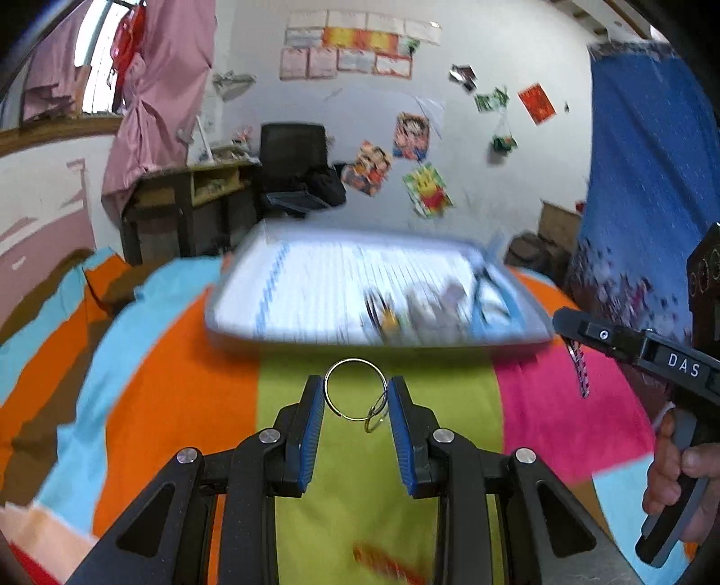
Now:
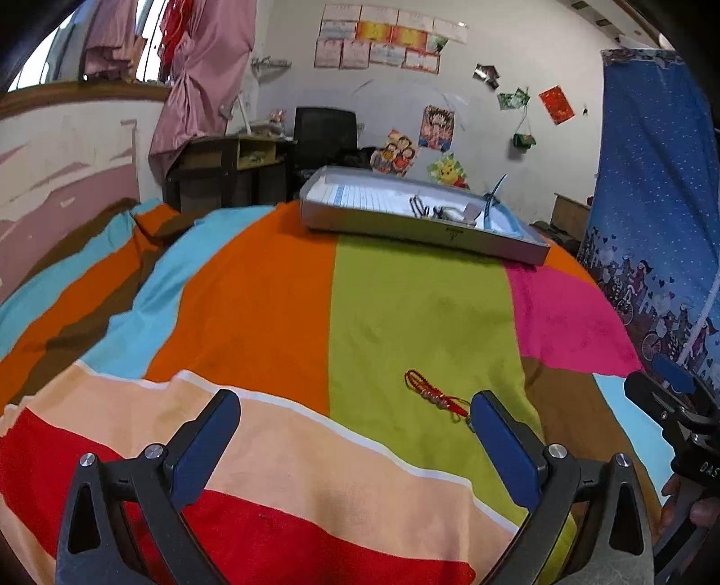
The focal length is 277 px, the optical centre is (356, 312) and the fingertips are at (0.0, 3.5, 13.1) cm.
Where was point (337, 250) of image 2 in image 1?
[258, 391]
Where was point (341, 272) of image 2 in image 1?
[263, 427]
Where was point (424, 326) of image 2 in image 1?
[380, 489]
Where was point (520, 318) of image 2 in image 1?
[512, 445]
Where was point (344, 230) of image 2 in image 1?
[270, 351]
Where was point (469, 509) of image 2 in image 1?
out of view
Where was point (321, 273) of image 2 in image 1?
[238, 432]
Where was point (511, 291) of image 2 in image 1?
[503, 410]
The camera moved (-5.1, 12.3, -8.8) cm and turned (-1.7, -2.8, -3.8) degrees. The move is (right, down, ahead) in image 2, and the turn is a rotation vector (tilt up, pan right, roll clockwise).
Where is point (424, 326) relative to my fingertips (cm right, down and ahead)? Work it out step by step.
Match in image 1: (380, 489)
Lens distortion: too large to triangulate
Estimated depth ~ 27.9 cm
Right of the camera ~ 7.0 cm
Down from the camera ~ 1.4 cm
Offset = (right, down, depth) - fingertips = (7.0, 1.4, 27.9) - (0.0, 3.5, 13.1) = (7.0, -2.1, 14.8) cm
If I closed now, would that point be between the fingertips? no
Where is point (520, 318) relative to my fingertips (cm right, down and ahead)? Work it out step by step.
Match in image 1: (512, 445)
Lens distortion: too large to triangulate
Estimated depth ~ 29.2 cm
Right of the camera ~ 19.8 cm
Down from the camera ~ 0.7 cm
Offset = (right, down, depth) - fingertips = (19.8, 0.7, 29.2) - (0.0, 3.5, 13.1) = (19.8, -2.8, 16.1) cm
If I closed now, would that point be between the fingertips? no
